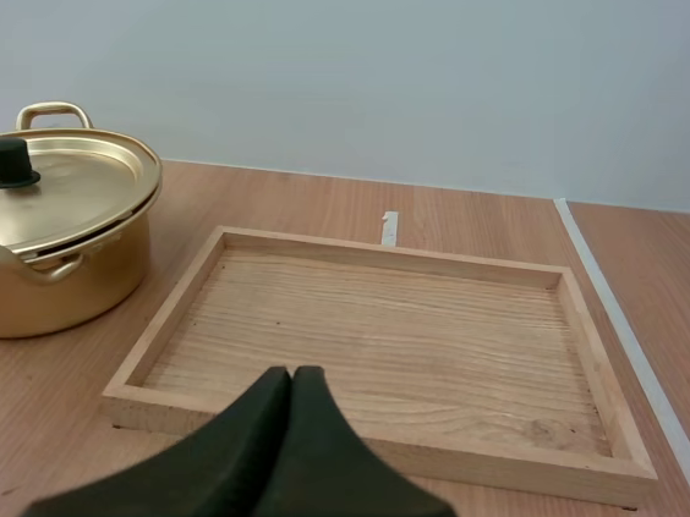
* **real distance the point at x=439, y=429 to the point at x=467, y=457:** 1.0 in
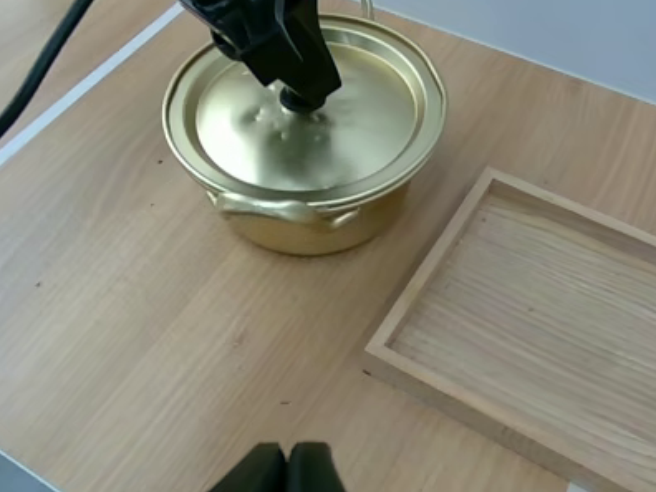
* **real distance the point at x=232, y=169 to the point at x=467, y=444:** 7.8 in
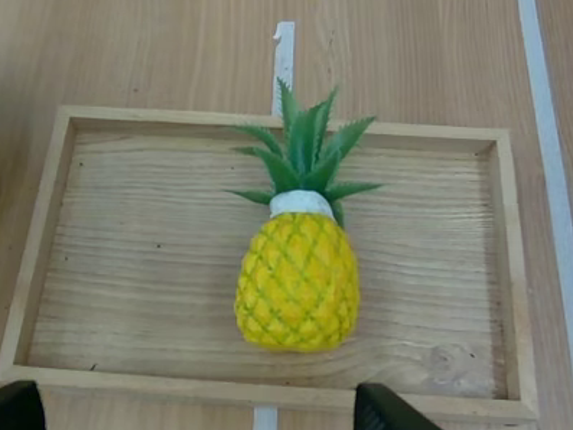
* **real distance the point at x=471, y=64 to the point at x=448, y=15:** 1.7 in
